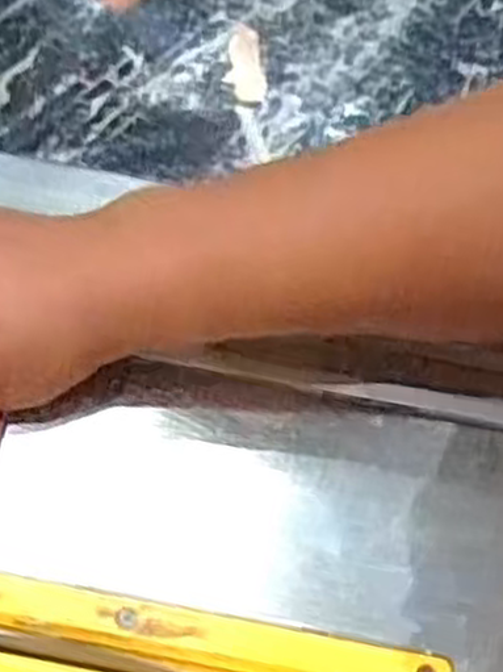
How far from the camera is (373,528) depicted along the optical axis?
1.248 feet

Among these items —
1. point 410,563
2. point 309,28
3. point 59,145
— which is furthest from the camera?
point 309,28

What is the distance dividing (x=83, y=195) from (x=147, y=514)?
15.2cm

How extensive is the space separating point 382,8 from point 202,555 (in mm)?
675

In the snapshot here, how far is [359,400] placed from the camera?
16.16 inches

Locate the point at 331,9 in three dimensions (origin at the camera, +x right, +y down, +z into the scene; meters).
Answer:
(0.067, -0.277, 0.913)

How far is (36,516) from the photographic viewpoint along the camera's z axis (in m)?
0.369

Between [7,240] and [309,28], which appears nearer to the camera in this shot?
[7,240]

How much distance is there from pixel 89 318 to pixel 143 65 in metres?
0.564

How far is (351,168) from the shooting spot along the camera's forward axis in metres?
0.349

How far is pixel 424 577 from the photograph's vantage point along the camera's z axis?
37.3 cm

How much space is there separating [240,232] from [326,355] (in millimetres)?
86

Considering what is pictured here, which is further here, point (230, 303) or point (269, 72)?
point (269, 72)

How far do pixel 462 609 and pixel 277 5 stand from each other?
26.11 inches

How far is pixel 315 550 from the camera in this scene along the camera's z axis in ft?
1.229

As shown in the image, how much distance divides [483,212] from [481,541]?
128 mm

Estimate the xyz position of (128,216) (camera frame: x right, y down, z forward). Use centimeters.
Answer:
(-4.5, -4.3, 36.7)

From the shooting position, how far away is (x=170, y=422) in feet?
1.287

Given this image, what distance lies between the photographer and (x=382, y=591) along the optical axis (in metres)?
0.369

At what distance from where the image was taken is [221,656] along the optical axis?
35.1cm

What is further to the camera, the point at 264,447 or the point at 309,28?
the point at 309,28

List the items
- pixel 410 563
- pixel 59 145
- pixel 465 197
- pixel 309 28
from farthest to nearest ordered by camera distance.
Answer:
pixel 309 28, pixel 59 145, pixel 410 563, pixel 465 197

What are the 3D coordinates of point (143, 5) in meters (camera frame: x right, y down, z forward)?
(-0.095, -0.281, 0.899)
